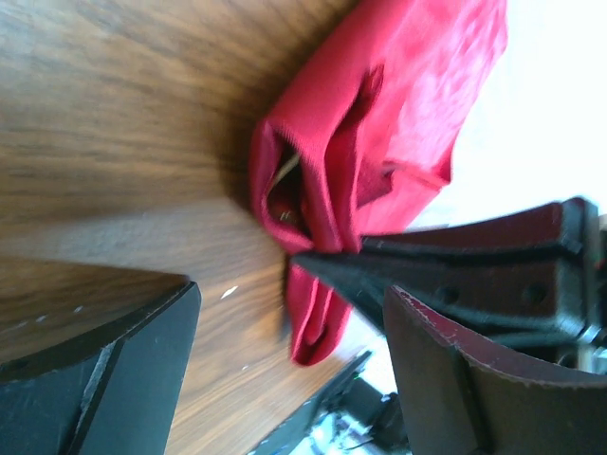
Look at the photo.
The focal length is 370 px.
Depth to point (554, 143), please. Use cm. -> Close to 67.9 cm.
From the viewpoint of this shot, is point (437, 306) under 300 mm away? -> yes
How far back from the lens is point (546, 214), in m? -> It's about 0.142 m away.
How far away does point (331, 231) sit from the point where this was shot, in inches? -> I'd say 6.4 in.
